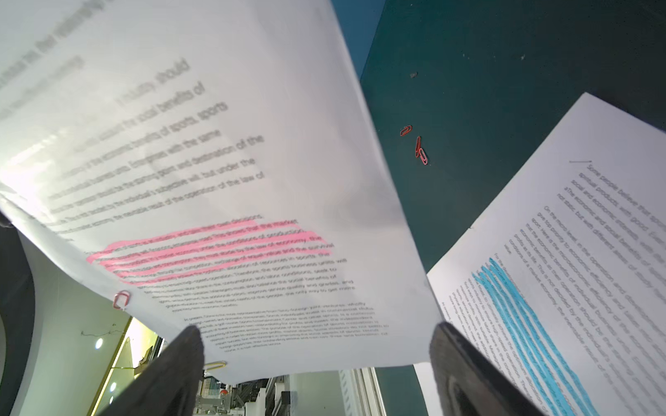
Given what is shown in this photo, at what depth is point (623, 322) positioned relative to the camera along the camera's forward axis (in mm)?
183

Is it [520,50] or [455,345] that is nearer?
[455,345]

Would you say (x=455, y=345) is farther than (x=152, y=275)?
No

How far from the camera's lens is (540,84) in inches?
9.57

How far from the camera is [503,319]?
25.3 centimetres

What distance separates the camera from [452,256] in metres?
0.315

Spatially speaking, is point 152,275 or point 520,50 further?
point 520,50

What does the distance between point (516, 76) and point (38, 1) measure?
1.066ft

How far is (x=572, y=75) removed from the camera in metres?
0.220

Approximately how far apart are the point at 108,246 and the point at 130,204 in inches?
1.84

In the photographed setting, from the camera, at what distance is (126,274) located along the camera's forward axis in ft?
0.524

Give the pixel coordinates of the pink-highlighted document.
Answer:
(215,169)

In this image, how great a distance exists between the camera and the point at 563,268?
214 mm

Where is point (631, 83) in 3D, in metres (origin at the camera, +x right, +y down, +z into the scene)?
(0.189, -0.074, 0.187)

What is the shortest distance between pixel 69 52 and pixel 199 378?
0.101m

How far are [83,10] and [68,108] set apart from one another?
32 millimetres

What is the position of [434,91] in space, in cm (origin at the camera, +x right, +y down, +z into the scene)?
(13.7, -15.0, 38.1)

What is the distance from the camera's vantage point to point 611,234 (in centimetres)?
19.1

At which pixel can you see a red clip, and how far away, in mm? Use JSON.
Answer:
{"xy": [121, 300], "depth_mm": 181}
